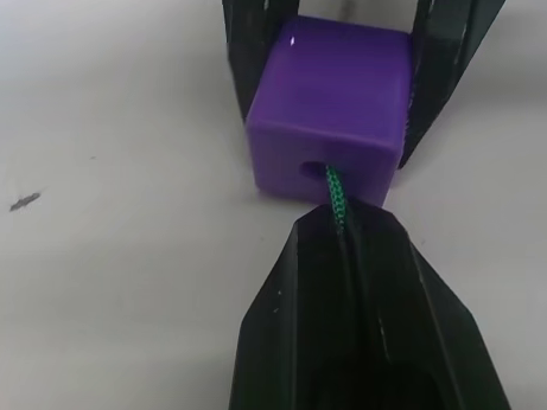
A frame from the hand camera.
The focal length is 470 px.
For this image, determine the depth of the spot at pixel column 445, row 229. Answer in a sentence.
The spot at pixel column 445, row 229 appears at a camera distance of 0.104 metres.
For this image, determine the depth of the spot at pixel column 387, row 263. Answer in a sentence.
The spot at pixel column 387, row 263 appears at a camera distance of 0.070 metres.
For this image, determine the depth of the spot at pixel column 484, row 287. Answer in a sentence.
The spot at pixel column 484, row 287 appears at a camera distance of 0.097 metres.
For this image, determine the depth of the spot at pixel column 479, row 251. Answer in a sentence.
The spot at pixel column 479, row 251 appears at a camera distance of 0.101 metres.
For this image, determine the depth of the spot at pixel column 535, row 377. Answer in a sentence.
The spot at pixel column 535, row 377 appears at a camera distance of 0.089 metres.
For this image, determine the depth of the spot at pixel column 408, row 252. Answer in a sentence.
The spot at pixel column 408, row 252 appears at a camera distance of 0.074 metres.
